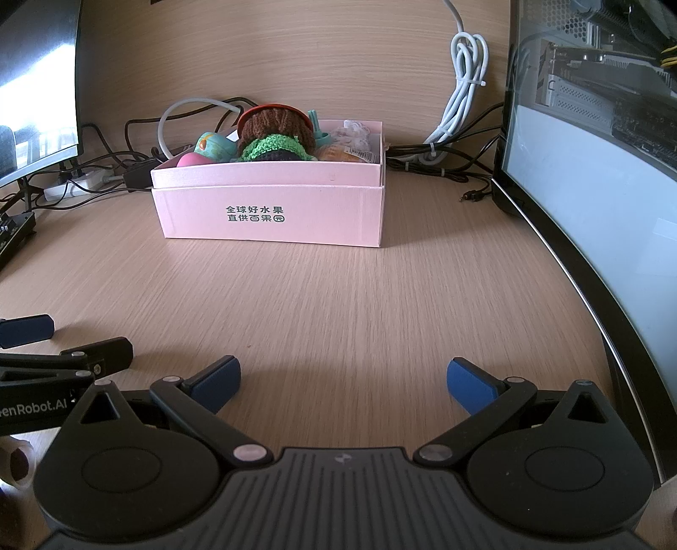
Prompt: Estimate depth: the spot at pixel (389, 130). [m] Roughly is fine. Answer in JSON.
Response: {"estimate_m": 0.38}

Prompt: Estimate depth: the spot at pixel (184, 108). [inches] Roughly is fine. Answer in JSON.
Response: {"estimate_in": 15}

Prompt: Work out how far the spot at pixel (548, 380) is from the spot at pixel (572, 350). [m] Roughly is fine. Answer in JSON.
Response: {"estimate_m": 0.04}

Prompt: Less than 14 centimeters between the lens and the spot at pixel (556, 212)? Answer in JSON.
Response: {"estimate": false}

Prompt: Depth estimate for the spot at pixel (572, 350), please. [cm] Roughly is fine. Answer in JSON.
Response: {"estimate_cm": 16}

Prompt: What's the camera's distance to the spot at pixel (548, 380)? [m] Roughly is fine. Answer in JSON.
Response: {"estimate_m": 0.15}

